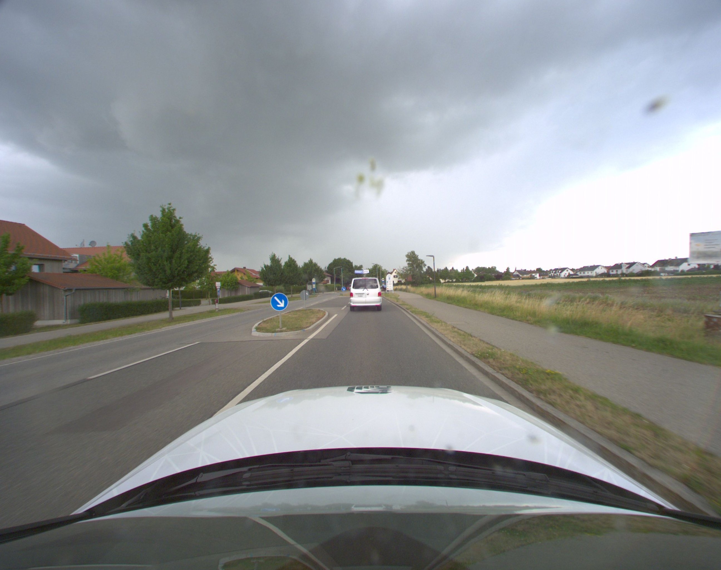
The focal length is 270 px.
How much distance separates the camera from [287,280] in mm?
37544

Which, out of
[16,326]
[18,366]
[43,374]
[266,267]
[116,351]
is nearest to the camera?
[43,374]

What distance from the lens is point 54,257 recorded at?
29111 mm

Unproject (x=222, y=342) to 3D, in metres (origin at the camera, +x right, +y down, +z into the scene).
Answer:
(-4.18, 1.69, 7.86)

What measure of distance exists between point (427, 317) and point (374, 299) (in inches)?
170

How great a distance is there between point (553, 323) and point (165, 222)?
835 inches

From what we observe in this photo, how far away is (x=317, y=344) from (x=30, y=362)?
702cm

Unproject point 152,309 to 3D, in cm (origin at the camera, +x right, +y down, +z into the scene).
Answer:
(-1836, 219, 2323)

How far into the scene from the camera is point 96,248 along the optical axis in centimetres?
4683

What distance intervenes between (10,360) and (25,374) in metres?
3.60

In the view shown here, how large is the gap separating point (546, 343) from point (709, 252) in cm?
412

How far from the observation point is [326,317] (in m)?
12.3

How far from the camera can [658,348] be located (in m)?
5.68

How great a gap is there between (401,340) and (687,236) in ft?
23.6

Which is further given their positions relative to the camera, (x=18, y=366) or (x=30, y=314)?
(x=30, y=314)

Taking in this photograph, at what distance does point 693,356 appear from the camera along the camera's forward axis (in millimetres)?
4972

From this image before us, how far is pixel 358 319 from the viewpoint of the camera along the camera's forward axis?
11.9 meters

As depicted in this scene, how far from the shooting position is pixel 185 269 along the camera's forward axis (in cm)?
1696

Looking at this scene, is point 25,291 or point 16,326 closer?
point 16,326

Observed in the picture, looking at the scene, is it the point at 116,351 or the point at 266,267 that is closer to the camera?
the point at 116,351

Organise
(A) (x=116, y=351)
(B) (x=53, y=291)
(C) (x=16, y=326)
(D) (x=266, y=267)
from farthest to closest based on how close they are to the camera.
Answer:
(D) (x=266, y=267) > (B) (x=53, y=291) > (C) (x=16, y=326) > (A) (x=116, y=351)

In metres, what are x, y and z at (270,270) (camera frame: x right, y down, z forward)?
(-12.70, -1.68, 35.97)

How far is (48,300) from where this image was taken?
18.4 meters
